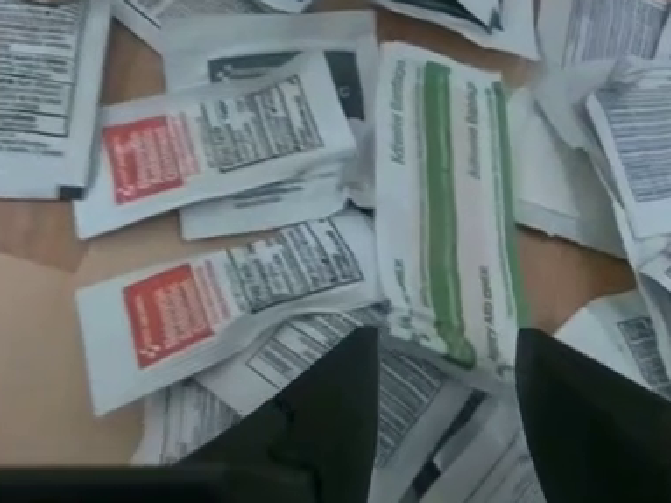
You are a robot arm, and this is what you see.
From where the camera stands, is the point at 104,419 or the point at 561,388 closer? Format: JSON
=> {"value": "point at 561,388"}
Straight-line distance, the point at 128,447 to the point at 536,118? I need it in mm. Format: JSON
=> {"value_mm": 121}
Is the point at 393,63 less than 300 mm out from the lens? Format: JSON
=> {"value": true}
camera to the point at 423,7 distance pls
I need it in mm. Format: JSON
=> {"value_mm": 147}
